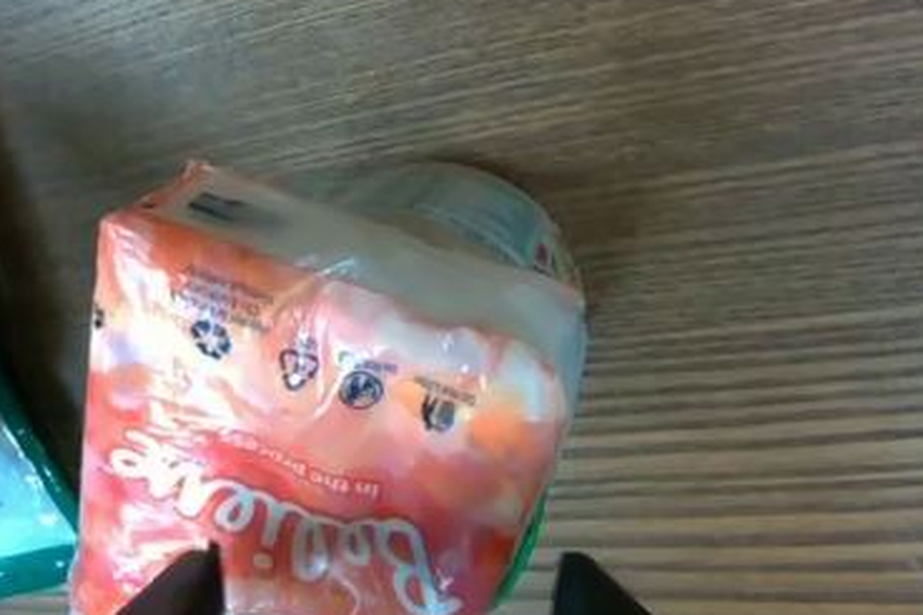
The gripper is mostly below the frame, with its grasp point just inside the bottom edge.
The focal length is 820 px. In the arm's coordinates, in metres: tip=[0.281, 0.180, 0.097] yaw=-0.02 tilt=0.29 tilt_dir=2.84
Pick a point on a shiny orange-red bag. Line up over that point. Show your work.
Shiny orange-red bag: at (319, 445)
Spot straight below the gripper: (384, 591)
Error right in the image ≈ -0.005 m
Error up in the image ≈ 0.022 m
Image right, in the arm's axes = (cos(yaw), sin(yaw)) = (cos(-0.02), sin(-0.02)) = (1.000, -0.020)
Image up, in the arm's axes = (-sin(yaw), cos(yaw)) = (0.020, 1.000)
Move = error right · image right + error up · image up = -0.005 · (1.000, -0.020) + 0.022 · (0.020, 1.000) = (-0.005, 0.022) m
Target = tip + move = (0.281, 0.180) + (-0.005, 0.022) = (0.276, 0.202) m
Distance to move = √((-0.005)² + 0.022²) = 0.023 m
Lined up to begin with (within 0.02 m)? 0.023 ≥ 0.02, so no
